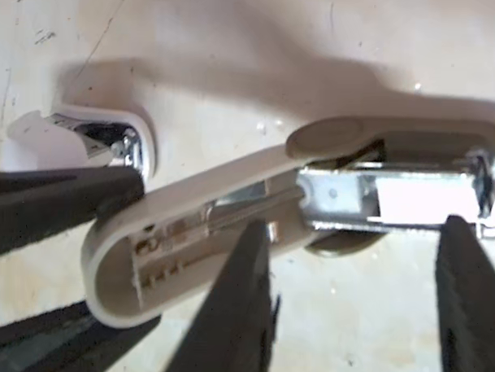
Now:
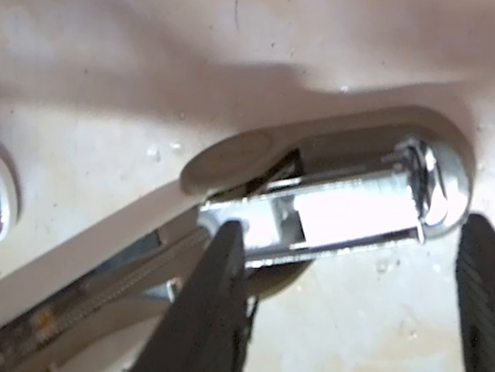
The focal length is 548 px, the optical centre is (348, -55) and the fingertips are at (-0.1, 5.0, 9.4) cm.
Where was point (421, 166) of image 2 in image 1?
[486, 174]
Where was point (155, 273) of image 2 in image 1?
[260, 214]
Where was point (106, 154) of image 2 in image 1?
[224, 125]
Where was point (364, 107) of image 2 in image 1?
[437, 114]
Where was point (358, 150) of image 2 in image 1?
[434, 151]
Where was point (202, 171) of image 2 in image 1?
[303, 141]
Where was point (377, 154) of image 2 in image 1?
[449, 156]
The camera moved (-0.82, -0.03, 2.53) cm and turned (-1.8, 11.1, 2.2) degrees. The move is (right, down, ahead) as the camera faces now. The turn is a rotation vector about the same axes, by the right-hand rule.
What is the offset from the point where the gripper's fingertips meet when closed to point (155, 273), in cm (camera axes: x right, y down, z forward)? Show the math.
Match in image 1: (260, 214)
Lens distortion: small
With the camera's turn undone = (260, 214) rotated by (1.8, -11.1, -2.2) degrees = (159, 211)
Shift in y = 211 − 273 = -62 px
Pixels from centre = 211 − (-55) = 266 px
Depth = (focal length × move down − pixels from centre × move ahead) ÷ shift = (548 × (-0.03) − 266 × 2.53) ÷ (-62) = (-16.44 − 672.98) ÷ (-62) = -689.42 ÷ (-62) = 11.1 cm
Right of the camera ≈ -3.9 cm
Down from the camera ≈ 6.3 cm
From the fingertips = (right, down, depth) − fingertips = (-3.9, 6.3, 11.1) − (-0.1, 5.0, 9.4) = (-3.8, 1.3, 1.7) cm
Between the fingers? no
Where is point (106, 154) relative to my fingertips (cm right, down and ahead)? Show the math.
Match in image 1: (224, 125)
Lens distortion: small
With the camera's turn undone = (224, 125) rotated by (1.8, -11.1, -2.2) degrees = (115, 124)
Shift in y = 124 − 154 = -30 px
Pixels from centre = 124 − (-55) = 179 px
Depth = (focal length × move down − pixels from centre × move ahead) ÷ shift = (548 × (-0.03) − 179 × 2.53) ÷ (-30) = (-16.44 − 452.87) ÷ (-30) = -469.31 ÷ (-30) = 15.6 cm
Right of the camera ≈ -6.9 cm
Down from the camera ≈ 5.6 cm
From the fingertips = (right, down, depth) − fingertips = (-6.9, 5.6, 15.6) − (-0.1, 5.0, 9.4) = (-6.8, 0.6, 6.2) cm
Between the fingers? no
